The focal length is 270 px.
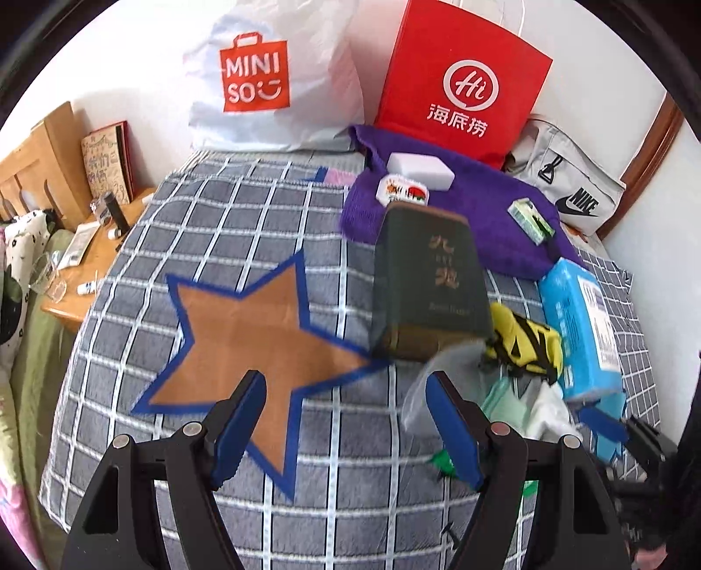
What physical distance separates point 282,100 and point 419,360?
0.30 meters

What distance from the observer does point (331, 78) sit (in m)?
0.22

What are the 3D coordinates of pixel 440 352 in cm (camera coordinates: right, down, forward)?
(6.5, 3.3, 17.6)

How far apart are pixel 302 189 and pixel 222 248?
0.12m

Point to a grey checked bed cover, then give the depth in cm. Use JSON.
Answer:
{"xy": [184, 246], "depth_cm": 22.4}

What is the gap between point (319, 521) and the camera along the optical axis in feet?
0.45

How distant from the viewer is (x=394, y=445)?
0.17 meters

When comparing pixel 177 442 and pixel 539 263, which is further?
pixel 539 263

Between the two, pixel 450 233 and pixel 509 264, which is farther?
pixel 509 264

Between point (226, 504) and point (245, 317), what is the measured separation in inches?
5.60

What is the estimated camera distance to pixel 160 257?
21.1cm

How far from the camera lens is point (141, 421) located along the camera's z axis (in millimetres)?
141

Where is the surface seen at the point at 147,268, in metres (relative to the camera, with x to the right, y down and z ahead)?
(-0.186, -0.034, 0.201)

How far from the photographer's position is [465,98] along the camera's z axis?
10.74 inches

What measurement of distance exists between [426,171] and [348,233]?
0.15m

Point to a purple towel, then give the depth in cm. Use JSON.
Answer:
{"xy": [491, 206], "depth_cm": 34.4}

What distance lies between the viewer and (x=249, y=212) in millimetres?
259

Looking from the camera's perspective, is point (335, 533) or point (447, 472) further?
point (447, 472)

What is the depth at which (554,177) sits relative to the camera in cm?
34.0
